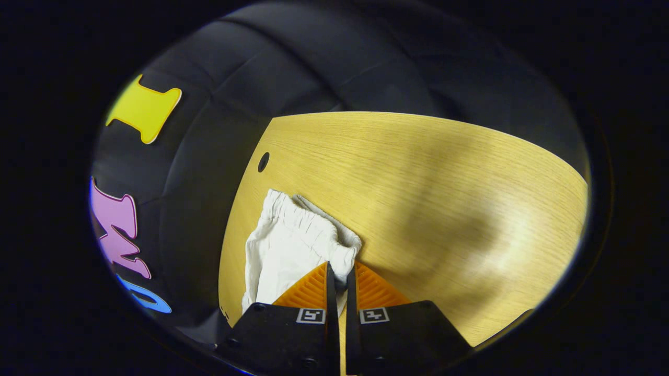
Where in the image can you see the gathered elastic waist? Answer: (308, 230)
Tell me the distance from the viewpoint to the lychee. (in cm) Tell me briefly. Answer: There isn't a lychee in this view.
